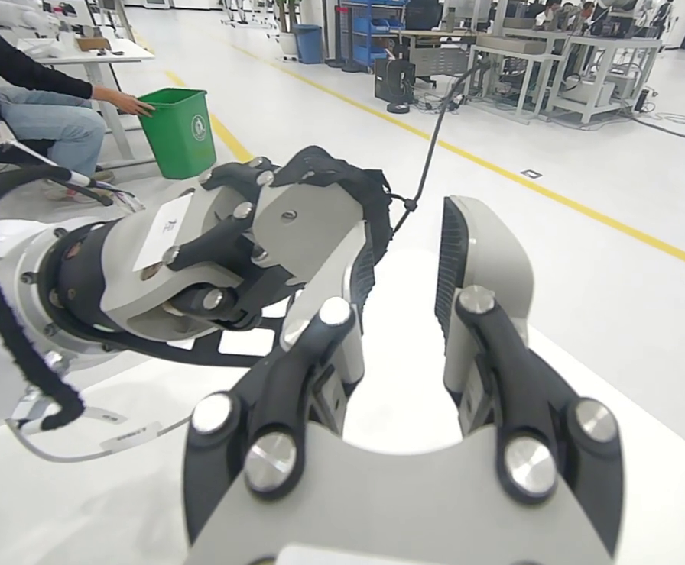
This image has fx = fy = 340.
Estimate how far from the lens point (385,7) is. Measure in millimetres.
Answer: 3913 mm
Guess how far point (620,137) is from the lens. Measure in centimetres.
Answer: 266.2 cm
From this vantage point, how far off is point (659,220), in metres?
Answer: 1.699 m
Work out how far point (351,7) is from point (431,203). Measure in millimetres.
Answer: 3875 mm
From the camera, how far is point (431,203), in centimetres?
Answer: 194.1 cm
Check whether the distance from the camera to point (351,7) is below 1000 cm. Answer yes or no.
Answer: yes
